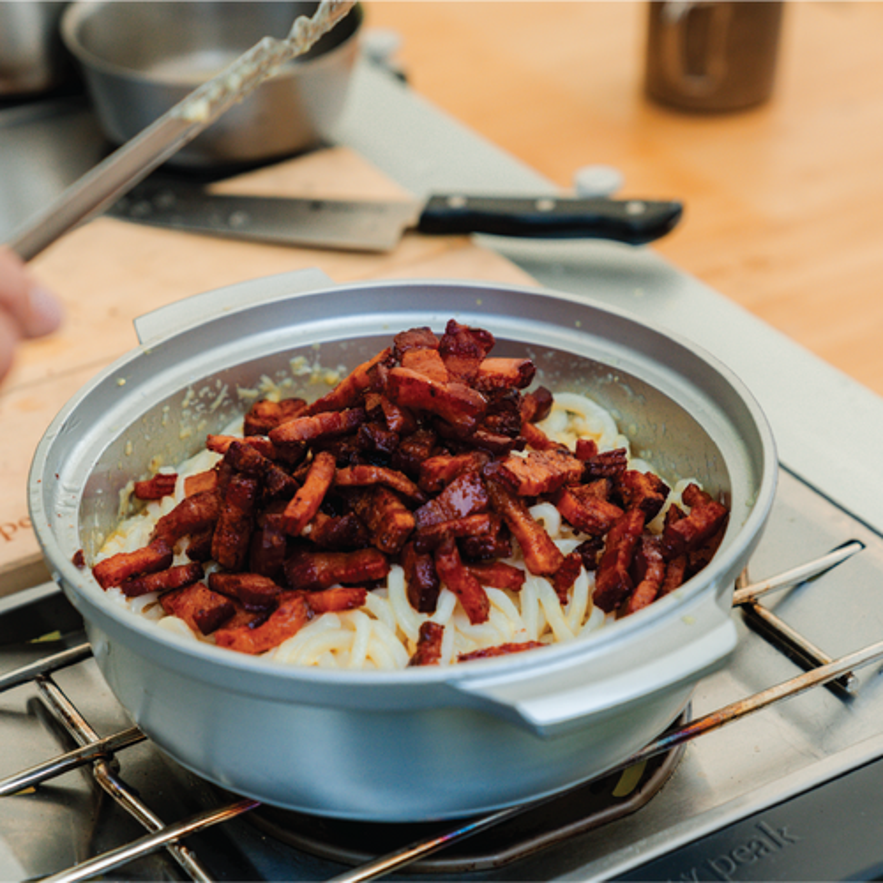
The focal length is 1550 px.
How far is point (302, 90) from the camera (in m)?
0.781
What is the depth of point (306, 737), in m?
0.419
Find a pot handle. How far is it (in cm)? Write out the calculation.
Position in the image: (608, 684)
Edges: (470, 705), (735, 645)
Apparent span = sqrt((735 - 470)**2 + (705 - 645)**2) = 272 px
True span ~ 7.0 cm
Distance from the camera = focal length * true span / apparent span = 1550 * 7.0 / 272 = 39.9 cm
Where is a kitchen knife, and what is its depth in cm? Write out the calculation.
Position in the image: (389, 218)
Edges: (108, 212), (675, 223)
Apparent span = sqrt((675 - 108)**2 + (223 - 212)**2) = 567 px
True span ~ 27.1 cm
Distance from the camera = focal length * true span / apparent span = 1550 * 27.1 / 567 = 74.1 cm
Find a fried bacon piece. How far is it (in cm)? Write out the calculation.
Position in the image: (334, 567)
Edges: (285, 571), (389, 564)
Apparent span = sqrt((389 - 285)**2 + (571 - 564)**2) = 104 px
True span ~ 3.3 cm
Distance from the camera = focal length * true span / apparent span = 1550 * 3.3 / 104 = 49.2 cm
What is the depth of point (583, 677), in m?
0.403
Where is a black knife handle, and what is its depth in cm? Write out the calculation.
Position in the image: (551, 218)
Edges: (421, 218), (679, 218)
Apparent span = 679 - 421 = 258 px
True span ~ 12.0 cm
Distance from the camera = focal length * true span / apparent span = 1550 * 12.0 / 258 = 72.1 cm
